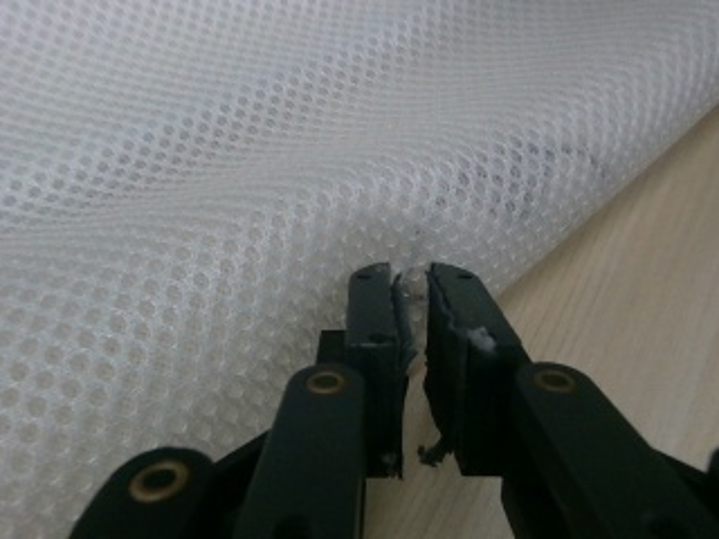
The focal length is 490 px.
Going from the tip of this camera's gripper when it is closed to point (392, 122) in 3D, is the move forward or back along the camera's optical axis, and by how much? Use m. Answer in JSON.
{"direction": "forward", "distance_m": 0.026}

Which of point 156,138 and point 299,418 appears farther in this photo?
point 156,138

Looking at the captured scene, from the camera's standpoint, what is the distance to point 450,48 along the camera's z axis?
0.538ft

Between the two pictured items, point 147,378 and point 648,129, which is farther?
point 648,129

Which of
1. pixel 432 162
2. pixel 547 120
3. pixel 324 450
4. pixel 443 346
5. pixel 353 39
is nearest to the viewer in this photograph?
pixel 324 450

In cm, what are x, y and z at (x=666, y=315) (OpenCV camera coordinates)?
(8.2, 1.2, 12.7)

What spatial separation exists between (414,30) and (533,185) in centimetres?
8.2

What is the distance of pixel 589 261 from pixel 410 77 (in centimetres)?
8.2

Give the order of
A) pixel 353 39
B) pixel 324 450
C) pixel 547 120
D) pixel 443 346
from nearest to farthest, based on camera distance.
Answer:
pixel 324 450 → pixel 443 346 → pixel 547 120 → pixel 353 39

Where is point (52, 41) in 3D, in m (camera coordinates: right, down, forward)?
(-0.099, -0.074, 0.159)

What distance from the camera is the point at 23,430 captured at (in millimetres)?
84

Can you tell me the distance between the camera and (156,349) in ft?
0.300

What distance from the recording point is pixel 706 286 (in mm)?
131

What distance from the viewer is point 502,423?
7.3 cm

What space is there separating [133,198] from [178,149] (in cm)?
2.1

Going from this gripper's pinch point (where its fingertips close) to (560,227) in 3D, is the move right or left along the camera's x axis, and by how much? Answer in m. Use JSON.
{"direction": "right", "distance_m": 0.039}

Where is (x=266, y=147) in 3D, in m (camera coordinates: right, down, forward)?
(-0.026, -0.035, 0.139)

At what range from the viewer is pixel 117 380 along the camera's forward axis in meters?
0.089

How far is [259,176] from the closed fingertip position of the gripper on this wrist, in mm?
47

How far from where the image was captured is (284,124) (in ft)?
0.478

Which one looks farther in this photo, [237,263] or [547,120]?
[547,120]

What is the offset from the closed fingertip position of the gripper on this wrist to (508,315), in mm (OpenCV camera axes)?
(23, 3, 2)

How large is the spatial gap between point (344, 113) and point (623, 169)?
0.084 meters

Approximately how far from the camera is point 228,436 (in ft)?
0.316

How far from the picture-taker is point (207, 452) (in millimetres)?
94

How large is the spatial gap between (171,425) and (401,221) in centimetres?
6.0

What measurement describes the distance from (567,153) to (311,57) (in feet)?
0.286
